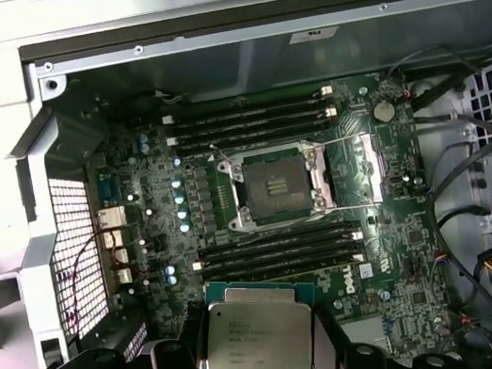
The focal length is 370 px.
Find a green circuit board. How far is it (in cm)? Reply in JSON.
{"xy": [374, 168], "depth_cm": 30.0}
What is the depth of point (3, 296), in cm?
33.2
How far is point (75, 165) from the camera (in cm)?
28.5
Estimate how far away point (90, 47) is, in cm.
20.0
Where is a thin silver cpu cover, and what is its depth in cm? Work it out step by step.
Pixel: (260, 341)
Opposite edges: (208, 348), (310, 348)
Span in the image = 310 - 208 = 102 px
Actual span ≈ 4.0 cm
Depth = focal length * actual span / span in the image = 370 * 4.0 / 102 = 14.5 cm
